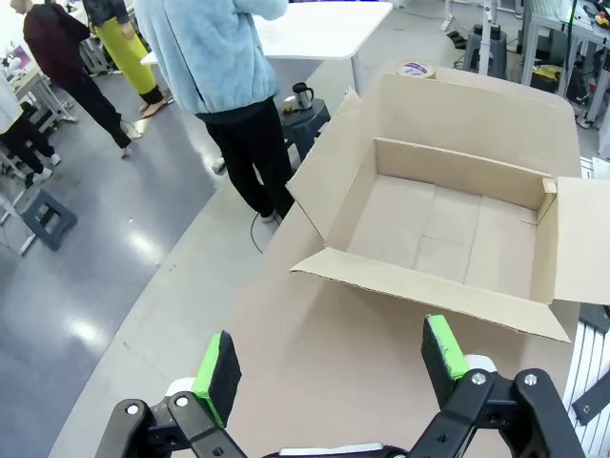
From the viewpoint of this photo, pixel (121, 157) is 255.8 cm away.
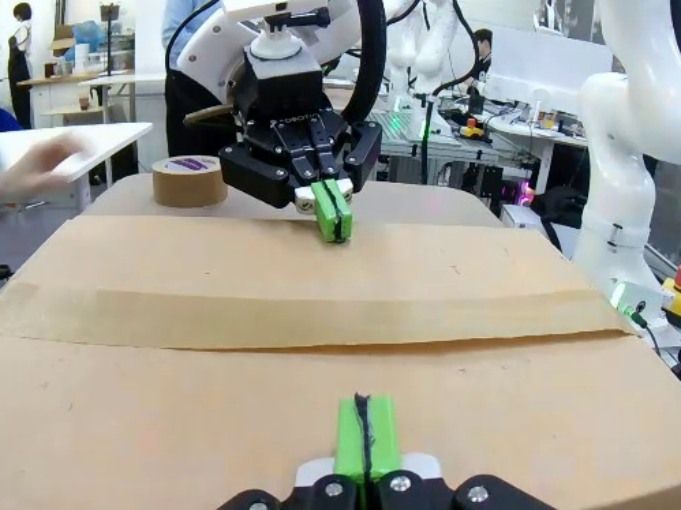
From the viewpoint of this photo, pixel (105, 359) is 17.5 cm away.
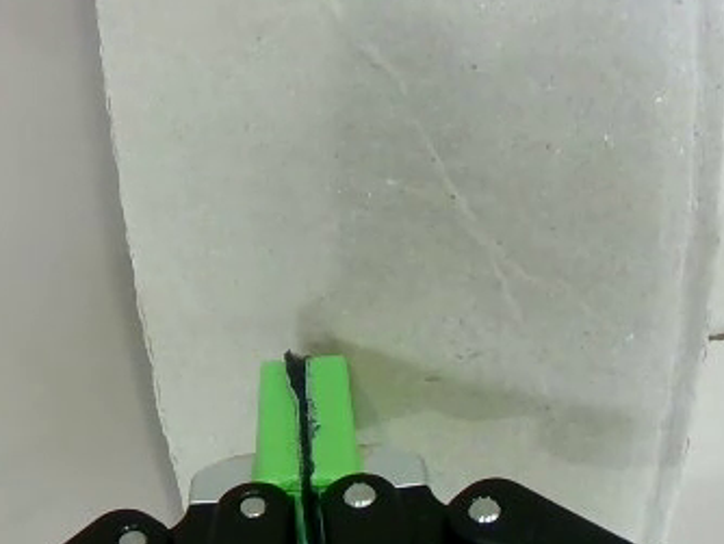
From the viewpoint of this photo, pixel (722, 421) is 24.7 cm away.
